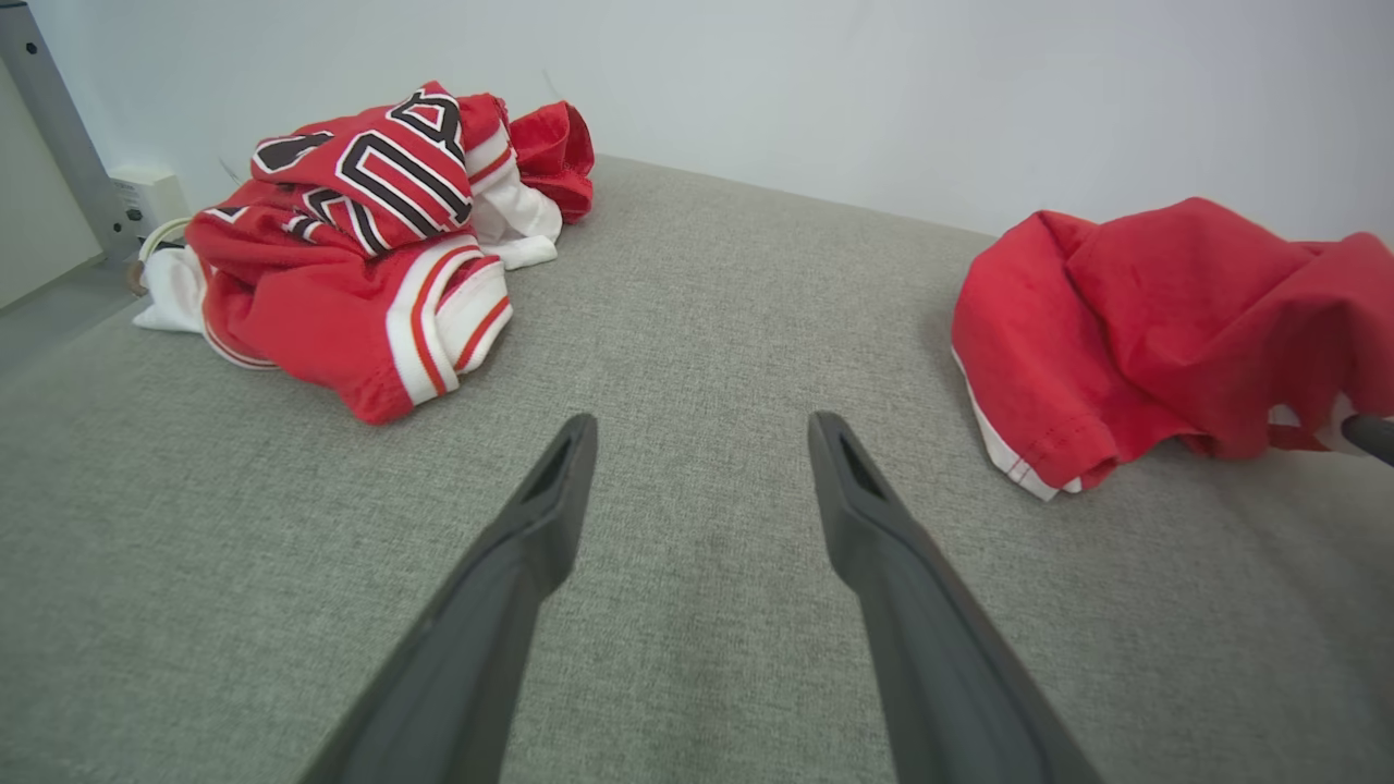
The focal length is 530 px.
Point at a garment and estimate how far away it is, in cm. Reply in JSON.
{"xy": [1154, 316], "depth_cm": 20.5}
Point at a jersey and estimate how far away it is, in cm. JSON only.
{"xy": [359, 218], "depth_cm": 19.8}
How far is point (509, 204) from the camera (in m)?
0.25
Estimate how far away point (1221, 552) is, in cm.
18.7
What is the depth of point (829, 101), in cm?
54.0
